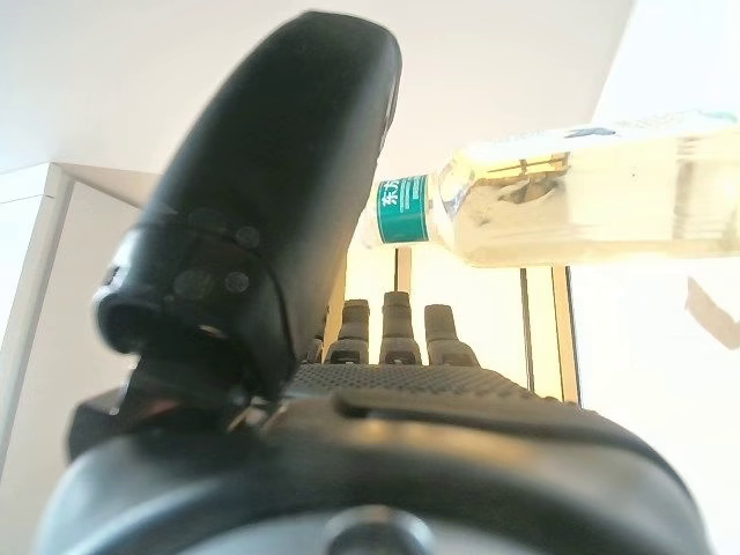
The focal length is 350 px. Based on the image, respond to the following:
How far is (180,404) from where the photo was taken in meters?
0.054

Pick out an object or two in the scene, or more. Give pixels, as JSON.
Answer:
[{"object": "bottle", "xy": [578, 190]}]

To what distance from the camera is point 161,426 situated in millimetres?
54
